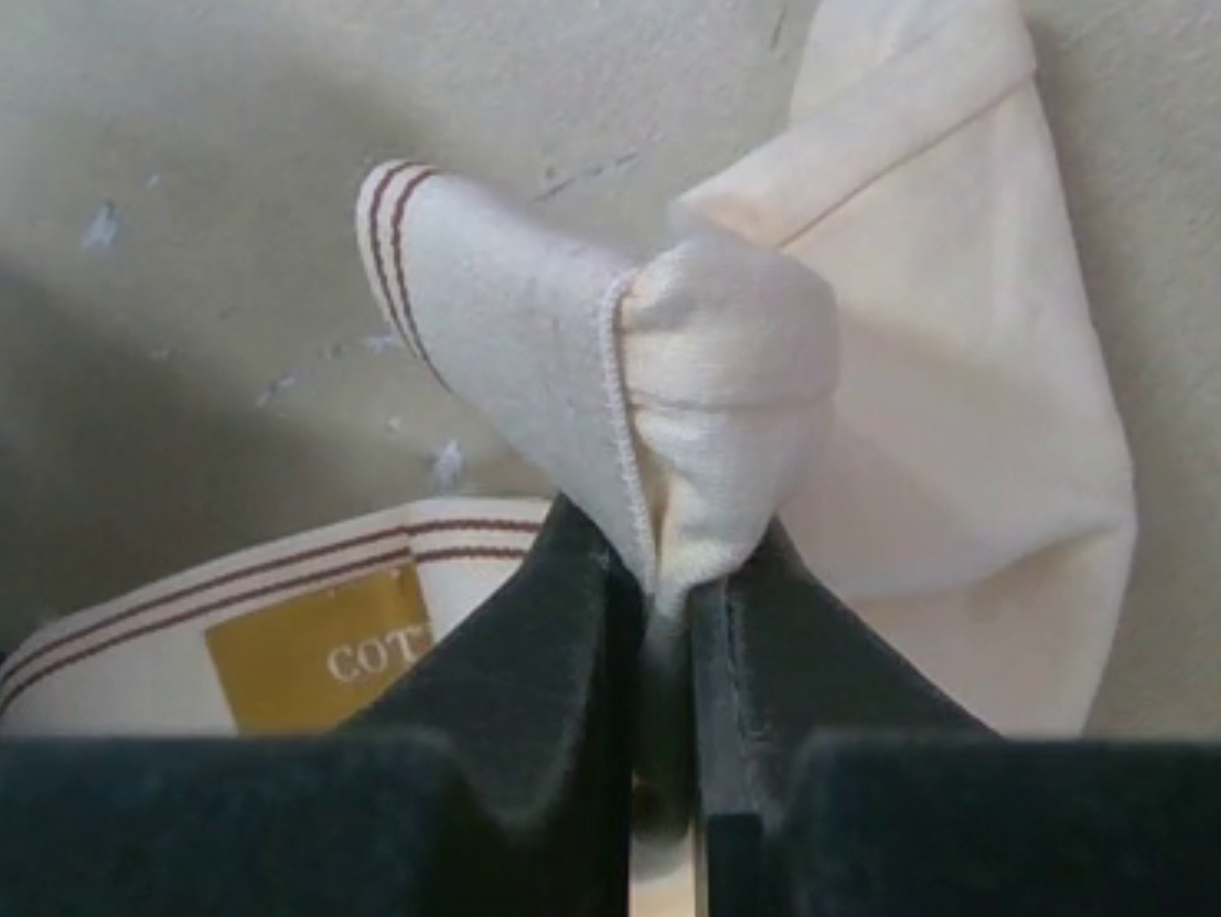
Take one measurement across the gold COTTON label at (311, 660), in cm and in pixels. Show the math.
True size ≈ 3.0 cm
Edge pixels: (221, 691), (428, 622)
Apparent size = √((428 − 221)² + (691 − 622)²) = 218 px
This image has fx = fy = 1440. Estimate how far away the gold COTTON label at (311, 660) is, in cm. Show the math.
Depth = focal length × true size / apparent size = 1440 × 3.0 / 218 = 19.8 cm
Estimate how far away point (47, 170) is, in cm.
24.0
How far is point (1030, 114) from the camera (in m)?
0.199
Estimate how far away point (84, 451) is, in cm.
24.4
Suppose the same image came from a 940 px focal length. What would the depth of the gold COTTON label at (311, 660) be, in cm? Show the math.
Depth = focal length × true size / apparent size = 940 × 3.0 / 218 = 12.9 cm
